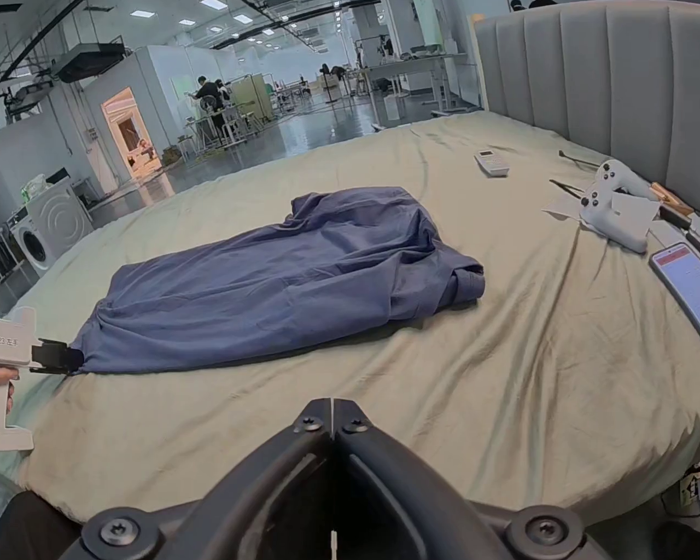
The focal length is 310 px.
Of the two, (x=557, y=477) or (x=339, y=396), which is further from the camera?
(x=339, y=396)

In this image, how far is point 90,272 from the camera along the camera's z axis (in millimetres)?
692

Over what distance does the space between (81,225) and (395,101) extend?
12.328 feet

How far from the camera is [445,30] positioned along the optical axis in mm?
2778

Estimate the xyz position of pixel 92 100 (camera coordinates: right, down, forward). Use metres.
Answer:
(-6.293, -4.396, 4.949)

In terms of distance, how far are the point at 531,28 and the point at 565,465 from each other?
923 millimetres

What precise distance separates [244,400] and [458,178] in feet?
1.74

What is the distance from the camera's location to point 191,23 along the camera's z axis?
4.99 m

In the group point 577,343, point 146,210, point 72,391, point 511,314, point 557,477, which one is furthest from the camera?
point 146,210

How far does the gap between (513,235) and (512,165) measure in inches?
10.80

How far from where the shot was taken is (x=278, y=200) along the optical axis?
27.12 inches

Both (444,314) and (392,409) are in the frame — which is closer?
(392,409)

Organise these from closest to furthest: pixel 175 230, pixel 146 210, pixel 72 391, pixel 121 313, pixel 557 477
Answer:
pixel 557 477, pixel 72 391, pixel 121 313, pixel 175 230, pixel 146 210

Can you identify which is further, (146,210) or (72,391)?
(146,210)

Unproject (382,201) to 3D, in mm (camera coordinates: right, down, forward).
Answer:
(54, -127, 493)

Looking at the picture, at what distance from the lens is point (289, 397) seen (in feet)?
0.90

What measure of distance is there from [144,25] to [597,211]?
28.998ft

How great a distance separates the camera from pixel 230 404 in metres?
0.28

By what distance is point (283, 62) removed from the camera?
5.91 m

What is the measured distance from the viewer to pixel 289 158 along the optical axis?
1.03 metres

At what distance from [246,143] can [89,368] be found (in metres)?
5.66

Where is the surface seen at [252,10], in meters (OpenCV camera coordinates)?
(-2.190, -6.323, 5.187)

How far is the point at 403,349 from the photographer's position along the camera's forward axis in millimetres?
289
